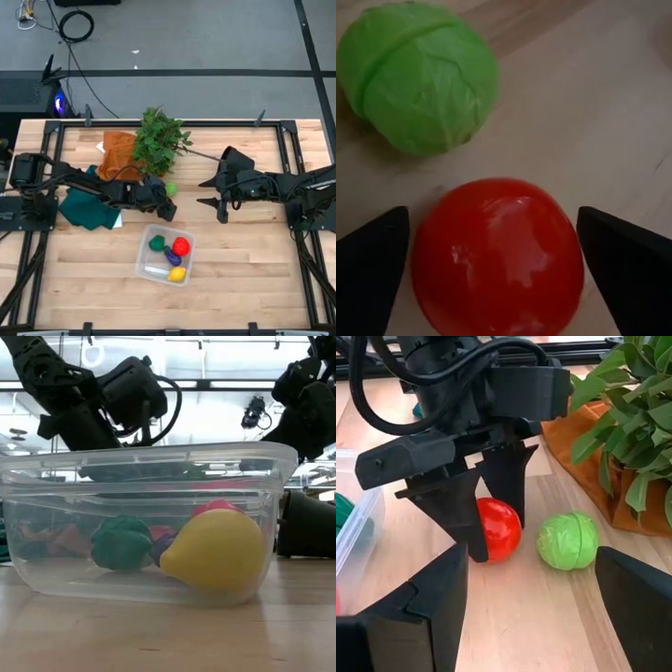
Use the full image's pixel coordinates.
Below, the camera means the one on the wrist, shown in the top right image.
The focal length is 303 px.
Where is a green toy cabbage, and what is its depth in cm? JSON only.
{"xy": [418, 76], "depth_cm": 8.9}
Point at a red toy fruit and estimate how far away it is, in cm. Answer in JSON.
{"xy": [499, 254], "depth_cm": 8.1}
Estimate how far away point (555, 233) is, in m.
0.089
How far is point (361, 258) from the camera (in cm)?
7.0
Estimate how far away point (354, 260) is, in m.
0.067
